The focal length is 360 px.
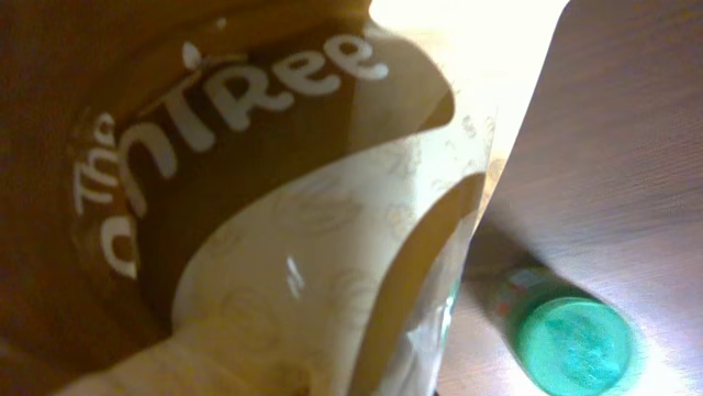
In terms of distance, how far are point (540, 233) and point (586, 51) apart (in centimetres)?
15.0

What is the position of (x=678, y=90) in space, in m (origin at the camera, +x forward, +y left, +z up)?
(0.273, -0.254, 0.082)

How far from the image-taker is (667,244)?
278mm

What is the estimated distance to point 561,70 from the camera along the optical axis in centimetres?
28.4

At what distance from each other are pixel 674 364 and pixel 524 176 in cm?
19.0

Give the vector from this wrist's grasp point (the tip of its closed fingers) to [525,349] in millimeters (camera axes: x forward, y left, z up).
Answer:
(123, -109, -59)

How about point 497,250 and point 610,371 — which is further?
point 497,250

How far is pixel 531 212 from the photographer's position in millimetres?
292

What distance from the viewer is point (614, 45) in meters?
0.278

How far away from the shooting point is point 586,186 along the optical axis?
285 mm

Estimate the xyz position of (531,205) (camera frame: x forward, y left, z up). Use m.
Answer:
(0.292, -0.150, -0.007)

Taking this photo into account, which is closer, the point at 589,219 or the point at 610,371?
the point at 610,371

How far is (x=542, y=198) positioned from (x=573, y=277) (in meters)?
0.070

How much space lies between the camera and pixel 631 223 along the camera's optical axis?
0.282 m

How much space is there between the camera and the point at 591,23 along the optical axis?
0.279 meters

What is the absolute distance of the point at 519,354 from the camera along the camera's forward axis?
224 mm

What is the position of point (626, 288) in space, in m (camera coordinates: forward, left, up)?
(0.284, -0.224, -0.074)

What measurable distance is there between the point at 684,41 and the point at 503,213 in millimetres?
186

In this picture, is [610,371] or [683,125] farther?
[683,125]

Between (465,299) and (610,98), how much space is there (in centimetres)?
19.9

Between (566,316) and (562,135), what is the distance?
0.148 meters

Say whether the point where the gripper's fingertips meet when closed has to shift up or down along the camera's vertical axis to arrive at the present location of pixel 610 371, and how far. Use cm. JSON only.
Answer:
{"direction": "down", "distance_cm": 6.9}

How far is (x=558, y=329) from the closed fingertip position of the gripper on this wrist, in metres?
0.179

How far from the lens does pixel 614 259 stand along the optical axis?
0.285m
